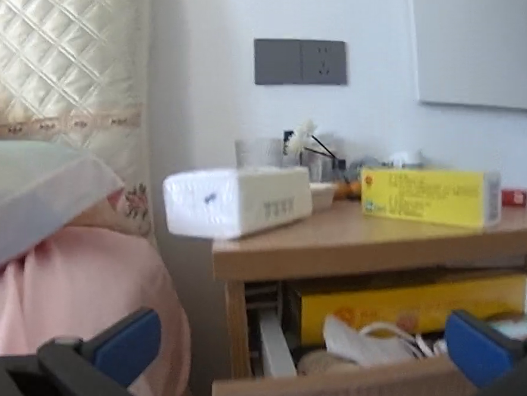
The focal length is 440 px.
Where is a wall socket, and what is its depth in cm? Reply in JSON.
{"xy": [300, 62], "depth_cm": 78.8}
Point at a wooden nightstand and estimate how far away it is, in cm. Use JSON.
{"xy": [372, 245], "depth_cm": 35.8}
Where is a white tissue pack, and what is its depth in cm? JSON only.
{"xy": [238, 200], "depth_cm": 37.4}
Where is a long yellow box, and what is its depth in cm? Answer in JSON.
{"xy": [407, 305], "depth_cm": 42.4}
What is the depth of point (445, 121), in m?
0.866
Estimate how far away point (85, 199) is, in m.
0.410
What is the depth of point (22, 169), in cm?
34.6
